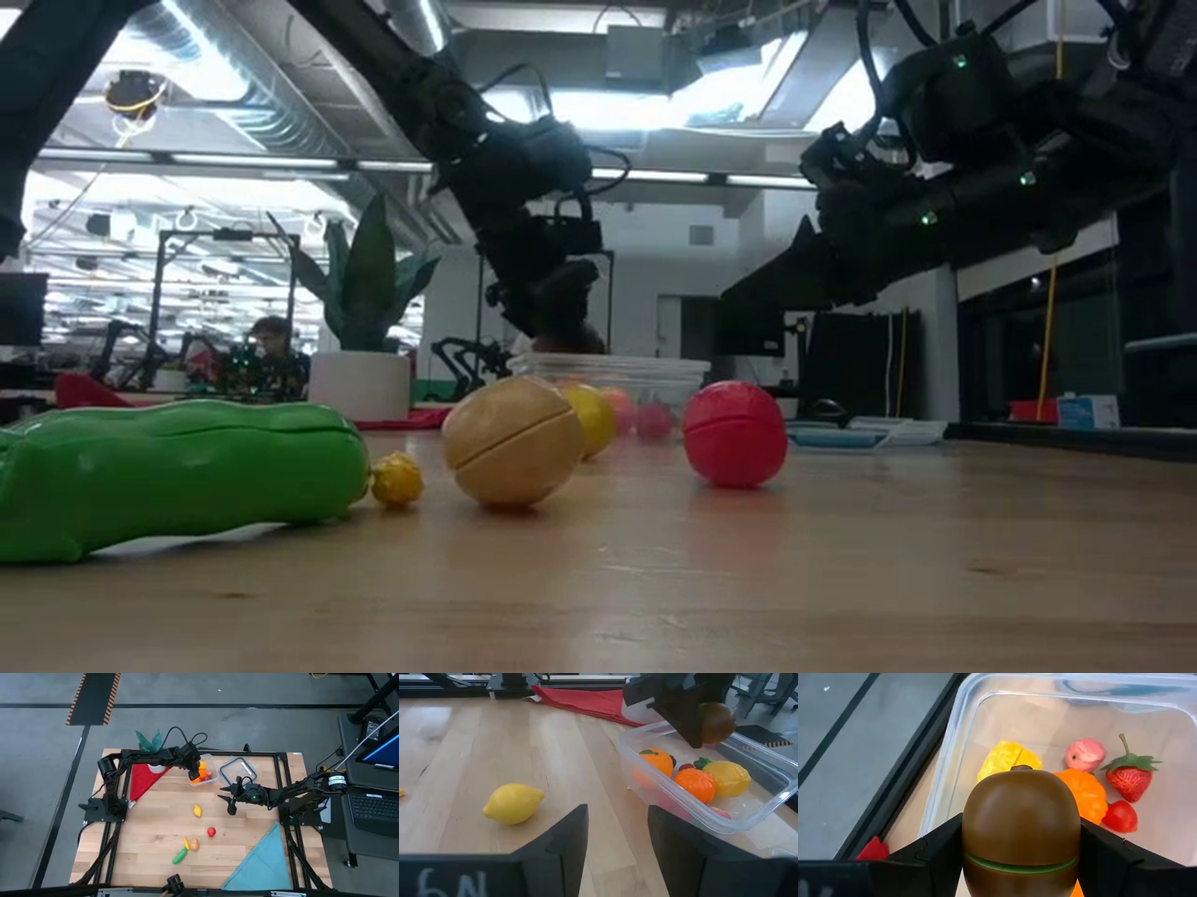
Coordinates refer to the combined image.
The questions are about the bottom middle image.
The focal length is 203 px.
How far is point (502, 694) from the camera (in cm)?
48.7
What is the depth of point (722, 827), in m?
0.166
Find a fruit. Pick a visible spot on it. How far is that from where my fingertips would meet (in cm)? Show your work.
Where the fingertips would meet: at (618, 817), depth ≈ 10.9 cm
Fruit: at (716, 723), depth ≈ 23.5 cm
Forward = object depth − fingertip depth = 23.5 − 10.9 = 12.6 cm
Right of the fingertips ≈ 12.7 cm
Down from the fingertips ≈ -8.8 cm
Distance = √(forward² + right² + down²) = √(12.6² + 12.7² + (-8.8)²) = 19.9 cm
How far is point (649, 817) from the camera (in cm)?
10.4
